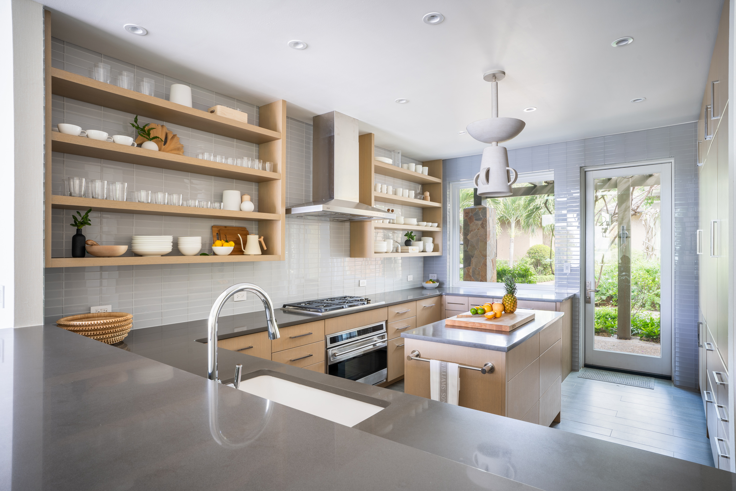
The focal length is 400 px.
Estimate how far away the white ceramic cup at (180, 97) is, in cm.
266.0
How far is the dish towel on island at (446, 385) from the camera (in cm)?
225.4
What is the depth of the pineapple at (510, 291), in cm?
298.6
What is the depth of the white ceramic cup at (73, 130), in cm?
211.3
